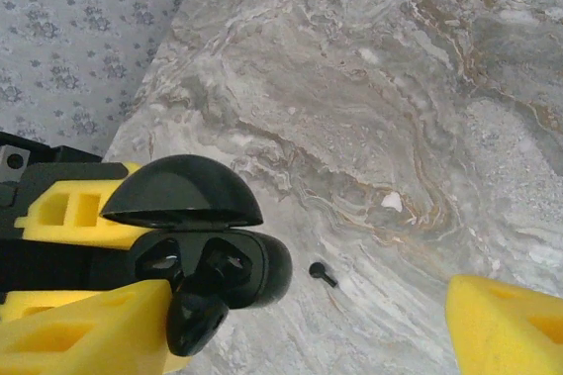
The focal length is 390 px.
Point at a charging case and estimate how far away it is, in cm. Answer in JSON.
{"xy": [255, 268], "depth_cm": 9.7}
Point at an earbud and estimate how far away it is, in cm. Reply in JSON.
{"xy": [196, 308], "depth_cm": 8.9}
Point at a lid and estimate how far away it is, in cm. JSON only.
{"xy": [182, 194], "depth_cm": 9.2}
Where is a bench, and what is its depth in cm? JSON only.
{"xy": [433, 90], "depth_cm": 39.7}
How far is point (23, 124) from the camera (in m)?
0.615
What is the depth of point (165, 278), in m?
0.110
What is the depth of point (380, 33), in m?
0.460
